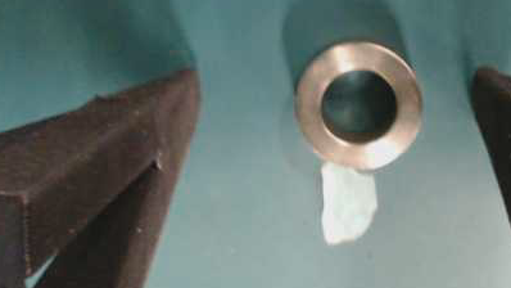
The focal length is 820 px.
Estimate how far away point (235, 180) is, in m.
0.15
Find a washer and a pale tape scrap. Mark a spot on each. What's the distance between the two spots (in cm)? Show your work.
Washer: pixel (358, 103), depth ≈ 15.1 cm
Pale tape scrap: pixel (346, 202), depth ≈ 15.5 cm
Difference across the image ≈ 1.9 cm
Depth difference = 15.5 − 15.1 = 0.4 cm
Total distance = √(difference across the image² + depth difference²) = √(1.9² + 0.4²) = 1.9 cm
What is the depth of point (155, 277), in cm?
15.7
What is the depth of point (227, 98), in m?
0.15
